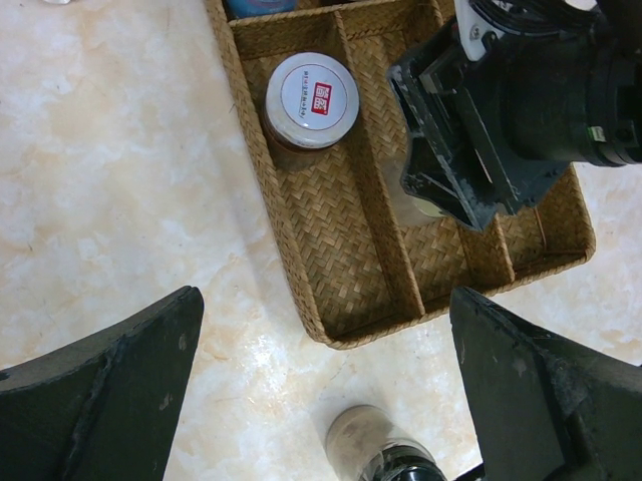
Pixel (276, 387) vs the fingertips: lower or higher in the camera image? lower
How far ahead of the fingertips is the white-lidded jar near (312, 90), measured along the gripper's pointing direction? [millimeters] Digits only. 176
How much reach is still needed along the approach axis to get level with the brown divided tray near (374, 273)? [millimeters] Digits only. 147
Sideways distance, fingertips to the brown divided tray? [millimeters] right 45
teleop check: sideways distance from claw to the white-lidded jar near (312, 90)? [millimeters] left 8
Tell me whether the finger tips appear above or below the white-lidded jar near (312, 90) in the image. below
